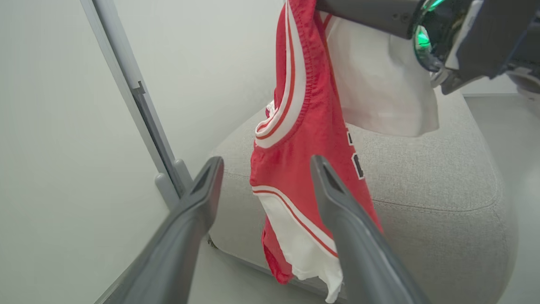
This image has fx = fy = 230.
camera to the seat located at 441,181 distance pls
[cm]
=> ~30.3 cm.
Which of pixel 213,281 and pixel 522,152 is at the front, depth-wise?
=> Pixel 213,281.
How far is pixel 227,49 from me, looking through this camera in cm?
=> ~91.8 cm.
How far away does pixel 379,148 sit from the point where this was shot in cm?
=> ~37.4 cm.
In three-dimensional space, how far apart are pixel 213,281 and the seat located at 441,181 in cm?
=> ~58.8 cm.
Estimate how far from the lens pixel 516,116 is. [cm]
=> ~106.4 cm.
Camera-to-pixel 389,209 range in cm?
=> ~30.7 cm.
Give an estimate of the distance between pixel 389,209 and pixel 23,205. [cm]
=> ~63.6 cm.
